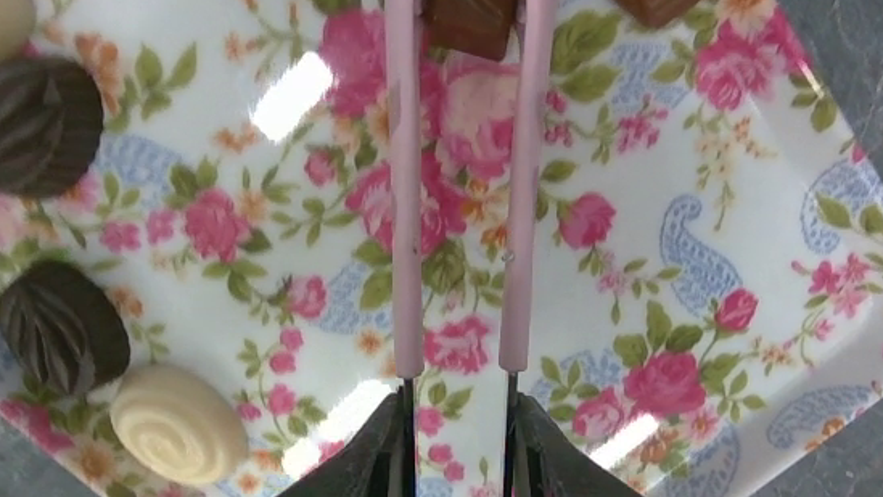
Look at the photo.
Relative to the round cream chocolate at (174, 423), tell me if the tray at (735, 295) is right or left in the image. -> right
Horizontally, relative to the tray at (735, 295), is the dark chocolate at (60, 324) left or right in the picture? -> left
To be placed on the round cream chocolate at (174, 423), does the dark chocolate at (60, 324) have to go down or up in the frame? -> down
Taking the tray at (735, 295) as the starting point, is the round cream chocolate at (174, 423) up or down in the frame? -> down
